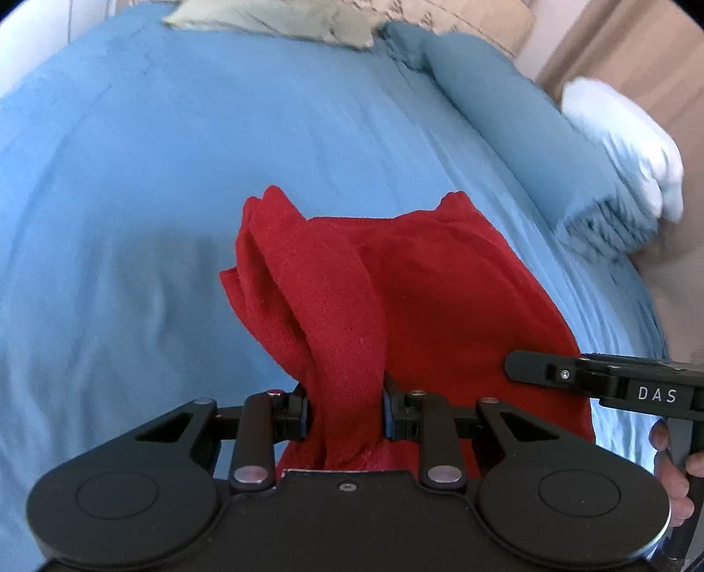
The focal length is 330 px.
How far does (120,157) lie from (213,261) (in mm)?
210

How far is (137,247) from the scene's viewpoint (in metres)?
0.25

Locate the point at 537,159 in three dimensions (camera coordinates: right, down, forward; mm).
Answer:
(391, -303, 547)

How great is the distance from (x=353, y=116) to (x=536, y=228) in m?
0.40

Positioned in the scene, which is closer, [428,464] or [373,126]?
[428,464]

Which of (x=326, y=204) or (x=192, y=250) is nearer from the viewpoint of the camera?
(x=192, y=250)

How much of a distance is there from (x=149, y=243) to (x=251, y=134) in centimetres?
22.9

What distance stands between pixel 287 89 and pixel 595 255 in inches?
29.98

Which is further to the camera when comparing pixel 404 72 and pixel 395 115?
pixel 404 72

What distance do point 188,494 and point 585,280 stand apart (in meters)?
0.68

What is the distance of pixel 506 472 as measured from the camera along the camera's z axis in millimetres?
57

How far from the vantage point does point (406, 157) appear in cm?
49.1

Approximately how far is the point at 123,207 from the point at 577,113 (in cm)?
94.0

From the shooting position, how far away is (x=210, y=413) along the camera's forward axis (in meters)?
0.09

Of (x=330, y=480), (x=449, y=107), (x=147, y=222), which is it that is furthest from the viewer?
(x=449, y=107)

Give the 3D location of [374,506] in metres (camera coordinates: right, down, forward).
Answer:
(0.004, 0.038, 0.052)

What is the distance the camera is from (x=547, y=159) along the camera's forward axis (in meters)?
0.53

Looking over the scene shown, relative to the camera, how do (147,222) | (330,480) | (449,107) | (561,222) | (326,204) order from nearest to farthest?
1. (330,480)
2. (147,222)
3. (326,204)
4. (561,222)
5. (449,107)

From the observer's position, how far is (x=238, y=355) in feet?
0.79

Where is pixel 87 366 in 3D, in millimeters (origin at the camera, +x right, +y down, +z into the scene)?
(-201, 47, 185)

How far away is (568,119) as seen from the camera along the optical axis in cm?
59.1

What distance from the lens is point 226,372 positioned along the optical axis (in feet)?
0.76

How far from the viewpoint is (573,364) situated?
14.9 cm
